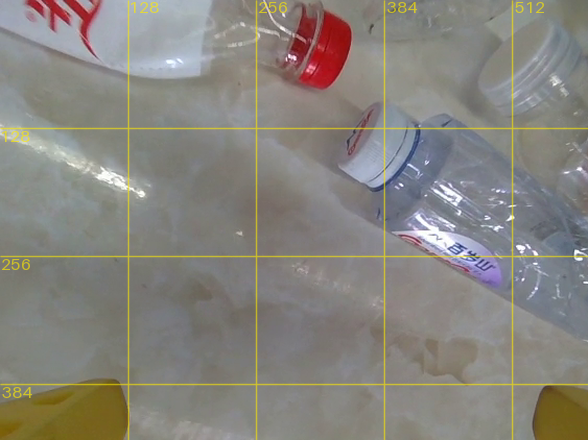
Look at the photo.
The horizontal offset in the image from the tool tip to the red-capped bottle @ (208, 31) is 0.04 m to the left.
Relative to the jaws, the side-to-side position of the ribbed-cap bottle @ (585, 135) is 0.12 m to the right.
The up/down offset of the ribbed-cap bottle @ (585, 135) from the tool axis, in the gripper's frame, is 0.04 m up.
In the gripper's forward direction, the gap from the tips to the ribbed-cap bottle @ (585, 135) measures 0.12 m.
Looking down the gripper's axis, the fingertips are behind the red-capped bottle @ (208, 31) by 0.09 m.
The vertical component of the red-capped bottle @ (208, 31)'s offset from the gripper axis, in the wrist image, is 0.08 m up.
